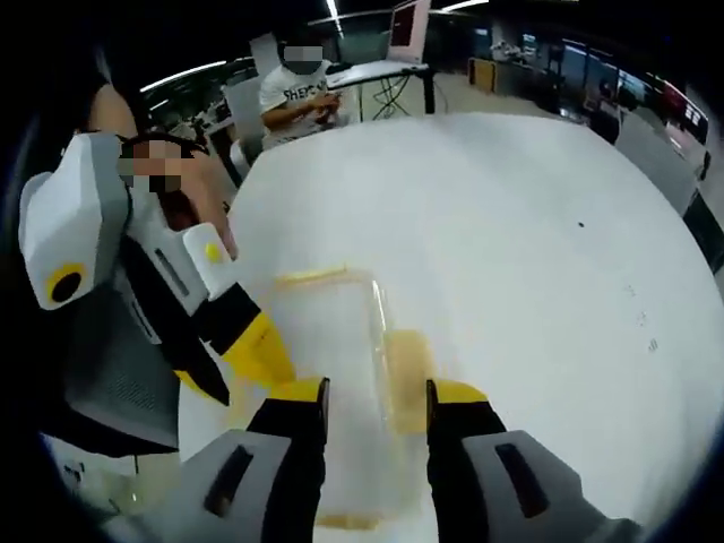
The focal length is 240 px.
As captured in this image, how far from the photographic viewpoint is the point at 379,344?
0.213 metres

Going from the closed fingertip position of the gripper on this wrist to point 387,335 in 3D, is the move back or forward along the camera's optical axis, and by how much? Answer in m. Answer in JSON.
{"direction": "forward", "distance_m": 0.089}

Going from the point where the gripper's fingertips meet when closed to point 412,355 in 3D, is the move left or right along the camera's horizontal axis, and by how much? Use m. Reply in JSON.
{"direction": "right", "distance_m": 0.025}

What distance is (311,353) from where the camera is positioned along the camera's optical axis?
21.7 cm

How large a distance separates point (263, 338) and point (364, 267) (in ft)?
0.574

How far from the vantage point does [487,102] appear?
278.9cm

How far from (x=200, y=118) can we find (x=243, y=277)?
638.2 cm

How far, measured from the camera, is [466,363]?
188mm

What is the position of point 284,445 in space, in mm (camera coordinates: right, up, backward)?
(-25, -49, -54)

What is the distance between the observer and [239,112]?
862 millimetres

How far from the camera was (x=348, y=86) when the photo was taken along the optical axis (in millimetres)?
461

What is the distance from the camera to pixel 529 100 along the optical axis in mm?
2928

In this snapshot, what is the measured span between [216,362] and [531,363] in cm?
33.1

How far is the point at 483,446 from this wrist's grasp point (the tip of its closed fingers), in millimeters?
79

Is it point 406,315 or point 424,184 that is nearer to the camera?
point 406,315

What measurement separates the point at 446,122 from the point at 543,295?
0.508 m

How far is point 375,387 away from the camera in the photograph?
7.49 inches

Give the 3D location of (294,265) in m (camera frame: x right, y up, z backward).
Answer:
(-0.095, 0.013, -0.287)

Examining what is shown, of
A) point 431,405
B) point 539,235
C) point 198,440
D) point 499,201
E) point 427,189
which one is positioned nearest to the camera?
point 431,405

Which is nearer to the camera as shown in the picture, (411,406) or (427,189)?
(411,406)

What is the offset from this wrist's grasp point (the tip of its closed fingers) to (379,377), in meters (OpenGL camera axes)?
(-0.004, -0.033, -0.067)

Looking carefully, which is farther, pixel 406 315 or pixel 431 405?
pixel 406 315

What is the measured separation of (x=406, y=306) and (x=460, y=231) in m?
0.121

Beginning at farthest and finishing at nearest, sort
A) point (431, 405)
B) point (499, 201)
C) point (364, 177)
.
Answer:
1. point (364, 177)
2. point (499, 201)
3. point (431, 405)

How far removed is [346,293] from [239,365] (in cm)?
16.3

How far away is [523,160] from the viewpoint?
0.363 m

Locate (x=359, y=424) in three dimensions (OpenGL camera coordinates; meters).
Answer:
(-0.010, -0.125, -0.173)
